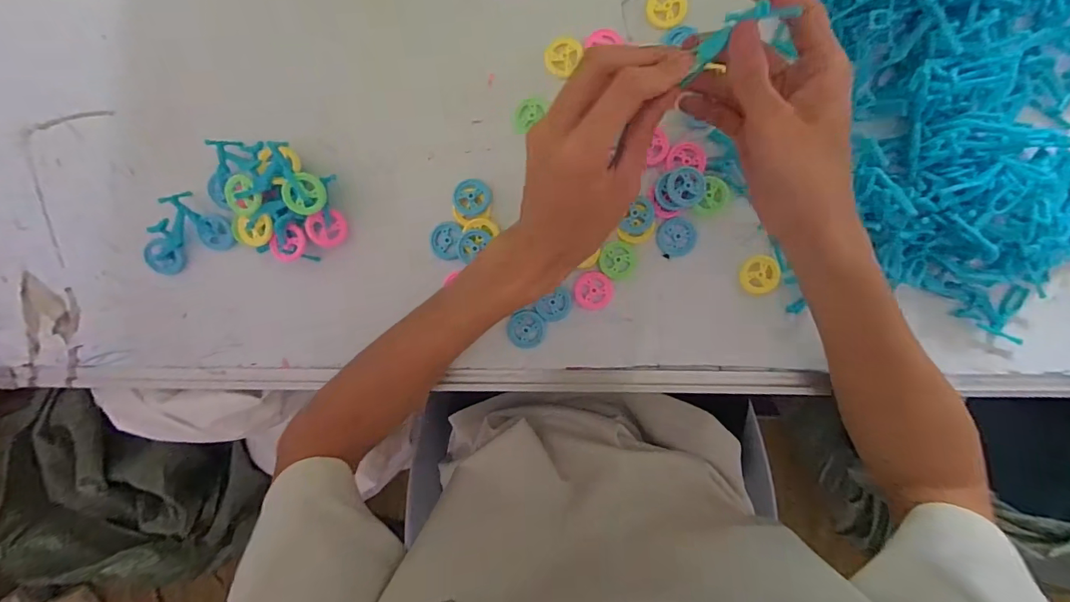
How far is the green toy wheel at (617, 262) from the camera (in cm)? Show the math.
Opposite edges: (616, 240), (616, 280)
Real size: about 3.1 cm
Size in pixels = 280 - 240 = 40 px
Focal length: about 460 px
Distance = focal length * real size / size in pixels = 460 * 3.1 / 40 = 35.6 cm
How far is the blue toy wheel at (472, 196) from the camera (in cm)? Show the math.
Opposite edges: (452, 198), (492, 198)
Real size: about 3.1 cm
Size in pixels = 492 - 452 = 40 px
Distance = focal length * real size / size in pixels = 460 * 3.1 / 40 = 35.6 cm
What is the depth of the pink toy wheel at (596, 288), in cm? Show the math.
Opposite edges: (572, 290), (614, 290)
Real size: about 3.3 cm
Size in pixels = 614 - 572 = 42 px
Distance = focal length * real size / size in pixels = 460 * 3.3 / 42 = 36.1 cm
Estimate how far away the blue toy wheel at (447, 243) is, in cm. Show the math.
Opposite edges: (446, 221), (446, 260)
Real size: about 3.1 cm
Size in pixels = 260 - 221 = 39 px
Distance = focal length * real size / size in pixels = 460 * 3.1 / 39 = 36.6 cm
